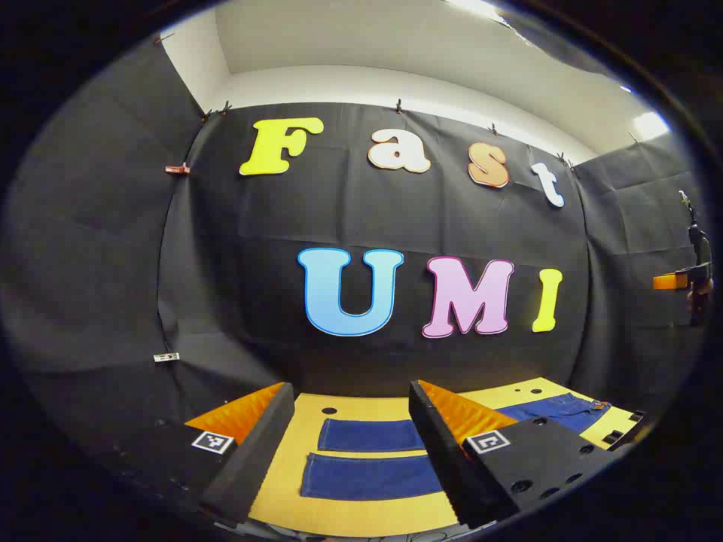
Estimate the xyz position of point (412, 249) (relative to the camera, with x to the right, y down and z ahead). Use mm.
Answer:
(163, -78, 754)

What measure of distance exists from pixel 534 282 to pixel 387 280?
0.594m

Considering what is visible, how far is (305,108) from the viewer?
759mm

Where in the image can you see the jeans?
(369, 474)

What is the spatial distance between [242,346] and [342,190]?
2.271 feet

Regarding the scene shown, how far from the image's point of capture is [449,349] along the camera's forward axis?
751 mm

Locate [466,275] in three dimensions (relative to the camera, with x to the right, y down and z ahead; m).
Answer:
(0.348, 0.017, 0.745)

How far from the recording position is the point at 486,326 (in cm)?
73.7

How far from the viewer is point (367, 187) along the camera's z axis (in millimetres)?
751

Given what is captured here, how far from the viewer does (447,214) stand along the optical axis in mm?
757

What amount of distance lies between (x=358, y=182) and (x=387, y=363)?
2.279 ft

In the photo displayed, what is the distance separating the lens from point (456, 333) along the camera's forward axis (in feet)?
2.471

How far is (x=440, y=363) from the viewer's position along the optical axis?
2.458 feet

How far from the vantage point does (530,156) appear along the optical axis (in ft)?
2.607

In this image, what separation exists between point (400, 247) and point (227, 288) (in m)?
0.592

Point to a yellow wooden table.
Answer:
(355, 520)
